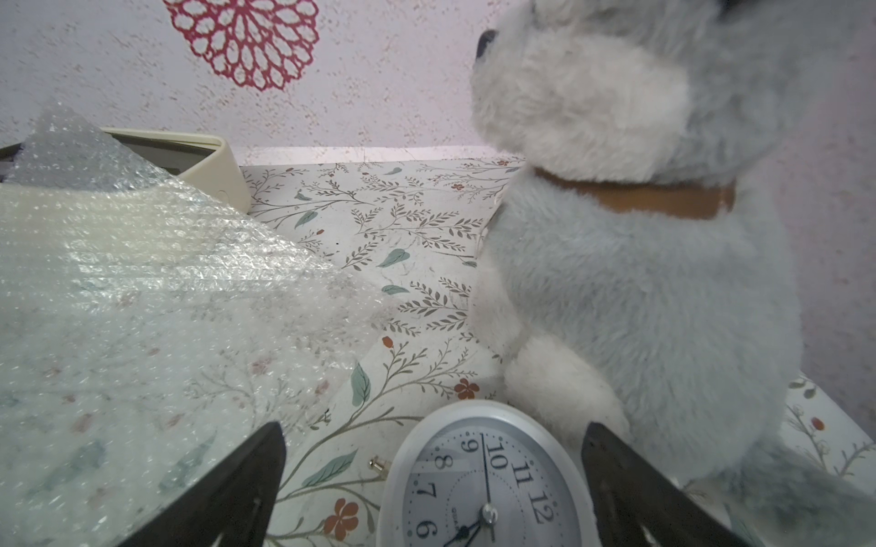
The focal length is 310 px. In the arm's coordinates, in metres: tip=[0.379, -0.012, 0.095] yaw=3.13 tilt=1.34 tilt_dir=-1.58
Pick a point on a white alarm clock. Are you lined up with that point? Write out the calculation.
White alarm clock: at (485, 483)
Where the gripper would land if lowered vertically: (437, 494)
Gap right in the image ~ 0.020 m
Gap up in the image ~ 0.004 m
Image right, in the arm's axes = (cos(yaw), sin(yaw)) = (cos(3.13), sin(3.13)) = (-1.000, 0.012)
Image up, in the arm's axes = (-sin(yaw), cos(yaw)) = (-0.012, -1.000)
Move = gap right * image right + gap up * image up = 0.020 * (-1.000, 0.012) + 0.004 * (-0.012, -1.000) = (-0.020, -0.004) m
Goal = tip + move = (0.379, -0.012) + (-0.020, -0.004) = (0.359, -0.016) m
Length of the move = sqrt((-0.020)**2 + (-0.004)**2) = 0.02040 m
Lined up (within 0.02 m)? 0.02040 >= 0.02, so no
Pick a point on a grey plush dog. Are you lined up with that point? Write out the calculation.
Grey plush dog: at (637, 306)
Where the gripper would land if lowered vertically: (437, 494)
Gap right in the image ~ 0.076 m
Gap up in the image ~ 0.039 m
Image right, in the arm's axes = (cos(yaw), sin(yaw)) = (cos(3.13), sin(3.13)) = (-1.000, 0.012)
Image up, in the arm's axes = (-sin(yaw), cos(yaw)) = (-0.012, -1.000)
Move = gap right * image right + gap up * image up = 0.076 * (-1.000, 0.012) + 0.039 * (-0.012, -1.000) = (-0.076, -0.038) m
Goal = tip + move = (0.379, -0.012) + (-0.076, -0.038) = (0.303, -0.050) m
Length of the move = sqrt((-0.076)**2 + (-0.038)**2) = 0.085 m
Lined up (within 0.02 m)? 0.085 >= 0.02, so no
